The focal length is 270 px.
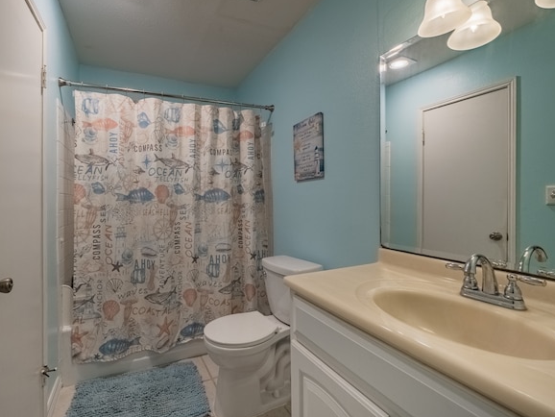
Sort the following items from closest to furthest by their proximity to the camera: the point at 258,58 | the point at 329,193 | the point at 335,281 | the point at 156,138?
the point at 335,281 < the point at 329,193 < the point at 156,138 < the point at 258,58

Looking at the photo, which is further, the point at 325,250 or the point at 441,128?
the point at 325,250

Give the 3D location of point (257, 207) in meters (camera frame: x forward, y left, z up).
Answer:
(2.20, 0.16, 0.01)

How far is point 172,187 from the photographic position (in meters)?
1.95

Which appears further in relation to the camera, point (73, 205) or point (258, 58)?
point (258, 58)

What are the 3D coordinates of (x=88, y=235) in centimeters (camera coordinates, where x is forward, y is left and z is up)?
(169, 121, -18)

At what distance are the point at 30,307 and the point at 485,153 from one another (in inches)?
72.7

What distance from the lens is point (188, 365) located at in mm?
1901

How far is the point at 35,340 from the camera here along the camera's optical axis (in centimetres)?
114

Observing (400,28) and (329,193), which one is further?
(329,193)

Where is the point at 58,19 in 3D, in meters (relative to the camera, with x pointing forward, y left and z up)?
(1.55, 1.29, 1.11)

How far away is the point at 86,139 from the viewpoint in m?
1.71

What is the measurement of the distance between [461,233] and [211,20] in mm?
1888

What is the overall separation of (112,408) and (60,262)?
89 cm

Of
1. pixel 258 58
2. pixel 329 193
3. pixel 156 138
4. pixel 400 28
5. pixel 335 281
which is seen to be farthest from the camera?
pixel 258 58

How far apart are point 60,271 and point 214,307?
3.36ft

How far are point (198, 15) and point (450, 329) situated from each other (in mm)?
2098

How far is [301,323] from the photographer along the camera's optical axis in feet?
3.13

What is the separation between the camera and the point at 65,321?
5.48ft

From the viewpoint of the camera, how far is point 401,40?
1.18m

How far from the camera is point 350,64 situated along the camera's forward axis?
4.68 feet

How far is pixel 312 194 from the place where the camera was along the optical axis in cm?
174

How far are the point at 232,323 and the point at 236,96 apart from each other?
230 cm
